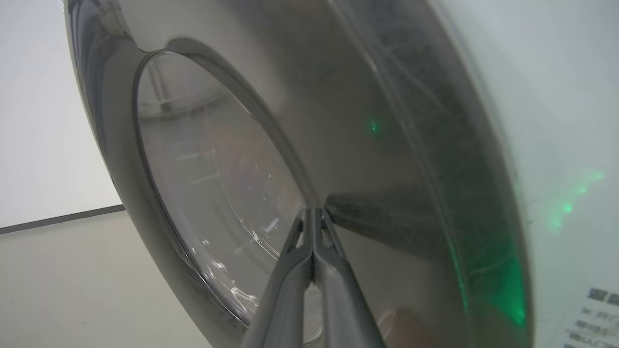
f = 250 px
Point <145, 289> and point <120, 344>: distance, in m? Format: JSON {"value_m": 0.189}
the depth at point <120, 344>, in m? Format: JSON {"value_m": 0.624}
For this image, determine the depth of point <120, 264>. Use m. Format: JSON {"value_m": 0.852}
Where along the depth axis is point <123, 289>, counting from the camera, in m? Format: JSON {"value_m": 0.768}
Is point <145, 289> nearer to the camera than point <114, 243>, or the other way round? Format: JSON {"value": "point <145, 289>"}
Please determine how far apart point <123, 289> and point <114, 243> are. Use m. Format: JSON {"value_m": 0.247}
